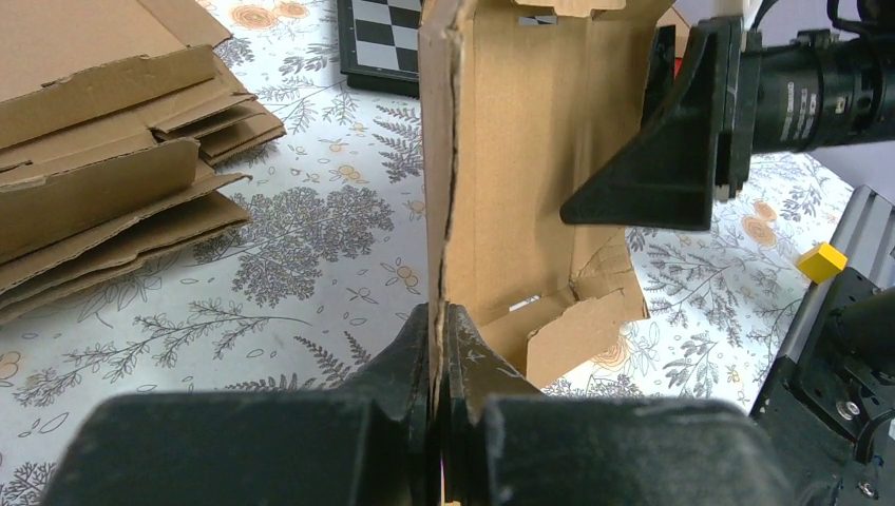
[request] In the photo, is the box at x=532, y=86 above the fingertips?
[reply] Yes.
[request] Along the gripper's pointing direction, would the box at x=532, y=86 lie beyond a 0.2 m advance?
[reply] no
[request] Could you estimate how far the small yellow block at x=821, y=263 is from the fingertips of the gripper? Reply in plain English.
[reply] Straight-line range from the fingertips to the small yellow block at x=821, y=263: 0.446 m.
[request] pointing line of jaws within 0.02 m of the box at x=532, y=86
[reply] no
